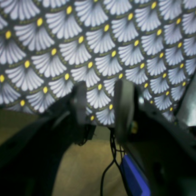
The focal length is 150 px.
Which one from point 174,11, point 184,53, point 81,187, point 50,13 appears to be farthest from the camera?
point 81,187

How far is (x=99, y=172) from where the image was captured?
1316mm

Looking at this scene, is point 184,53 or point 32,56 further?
point 184,53

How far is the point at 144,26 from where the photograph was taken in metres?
0.155

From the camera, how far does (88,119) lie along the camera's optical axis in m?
0.177

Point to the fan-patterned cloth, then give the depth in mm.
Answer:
(34,46), 136 mm

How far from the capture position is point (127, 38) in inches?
6.12

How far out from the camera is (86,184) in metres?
1.322

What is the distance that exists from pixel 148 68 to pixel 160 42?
3.1cm

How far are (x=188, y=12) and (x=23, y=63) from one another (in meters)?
0.185

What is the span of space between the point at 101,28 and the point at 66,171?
1326mm

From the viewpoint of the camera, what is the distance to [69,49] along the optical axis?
0.475 ft

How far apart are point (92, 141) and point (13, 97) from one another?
3.683ft

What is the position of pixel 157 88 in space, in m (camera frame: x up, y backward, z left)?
(0.013, -0.190, -0.078)

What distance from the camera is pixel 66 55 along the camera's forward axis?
147 mm

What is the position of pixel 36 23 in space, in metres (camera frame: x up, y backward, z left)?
(0.065, -0.131, 0.054)

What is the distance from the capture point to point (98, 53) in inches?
6.04

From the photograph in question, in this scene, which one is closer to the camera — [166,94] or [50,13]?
[50,13]
